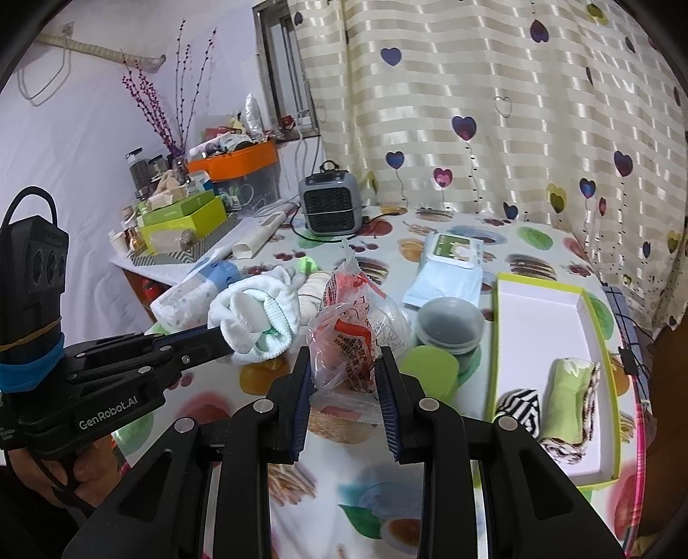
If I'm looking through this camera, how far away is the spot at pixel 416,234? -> 51.8 cm
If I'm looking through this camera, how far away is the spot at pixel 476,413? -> 21.4 cm
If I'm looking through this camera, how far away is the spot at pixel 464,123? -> 49.7 cm
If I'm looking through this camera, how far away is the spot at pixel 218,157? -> 63.3 cm
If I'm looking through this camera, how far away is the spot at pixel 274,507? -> 16.5 cm
